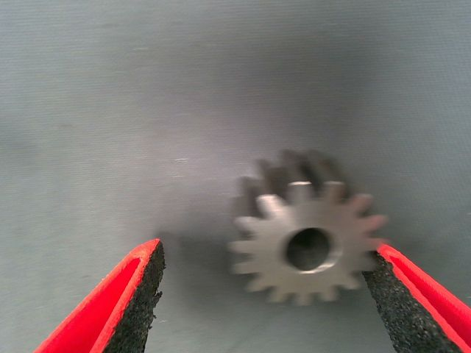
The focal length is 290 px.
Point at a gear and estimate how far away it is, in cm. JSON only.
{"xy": [305, 238], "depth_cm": 8.2}
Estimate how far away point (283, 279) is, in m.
0.081
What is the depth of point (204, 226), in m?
0.102
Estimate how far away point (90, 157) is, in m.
0.090
